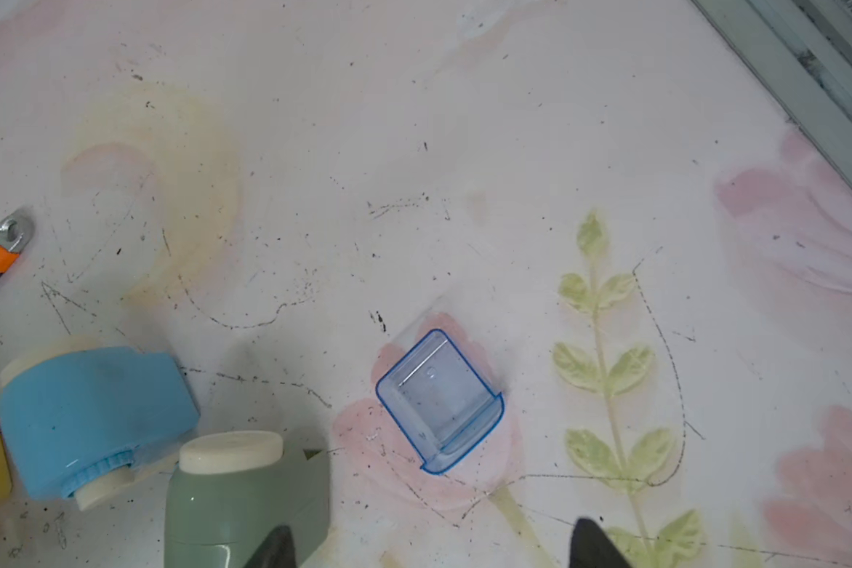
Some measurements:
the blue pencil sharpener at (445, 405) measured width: 6 cm
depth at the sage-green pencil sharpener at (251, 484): 23 cm
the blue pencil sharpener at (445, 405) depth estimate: 29 cm
